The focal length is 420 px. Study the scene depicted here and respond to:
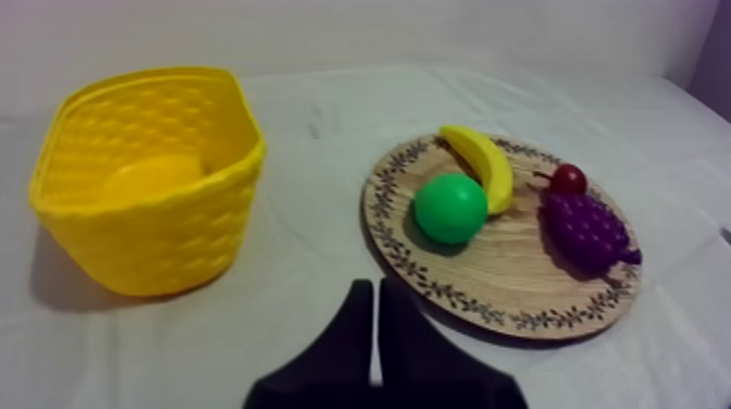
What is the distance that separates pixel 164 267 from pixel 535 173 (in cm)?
44.4

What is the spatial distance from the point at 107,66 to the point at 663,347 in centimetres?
81.5

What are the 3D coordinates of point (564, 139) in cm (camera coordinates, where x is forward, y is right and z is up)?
(61.0, 31.6, 10.8)

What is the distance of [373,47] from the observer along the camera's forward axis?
0.703 meters

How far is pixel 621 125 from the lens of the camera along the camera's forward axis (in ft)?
2.289

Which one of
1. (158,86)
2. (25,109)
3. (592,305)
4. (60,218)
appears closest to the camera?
(60,218)

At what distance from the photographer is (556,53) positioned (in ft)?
2.817

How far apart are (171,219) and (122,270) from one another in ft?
0.223

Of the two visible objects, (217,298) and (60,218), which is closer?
(60,218)

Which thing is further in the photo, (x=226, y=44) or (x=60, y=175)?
(x=226, y=44)

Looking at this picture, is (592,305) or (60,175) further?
(592,305)

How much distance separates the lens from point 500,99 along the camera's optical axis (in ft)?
2.268

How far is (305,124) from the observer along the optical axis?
21.65 inches

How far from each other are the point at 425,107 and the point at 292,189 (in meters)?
0.282

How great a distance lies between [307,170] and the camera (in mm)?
475

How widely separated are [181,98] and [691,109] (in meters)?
1.247

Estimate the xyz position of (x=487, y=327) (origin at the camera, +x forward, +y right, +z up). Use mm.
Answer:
(321, 99, -97)

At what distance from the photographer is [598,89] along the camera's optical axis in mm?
831

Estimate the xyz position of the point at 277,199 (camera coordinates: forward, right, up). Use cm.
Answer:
(43.0, -9.0, 0.9)

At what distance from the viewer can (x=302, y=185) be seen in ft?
1.485

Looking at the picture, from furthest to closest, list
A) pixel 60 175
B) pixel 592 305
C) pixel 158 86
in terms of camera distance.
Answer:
pixel 158 86, pixel 592 305, pixel 60 175

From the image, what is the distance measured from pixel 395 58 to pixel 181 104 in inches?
16.90

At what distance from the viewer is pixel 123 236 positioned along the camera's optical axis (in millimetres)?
250
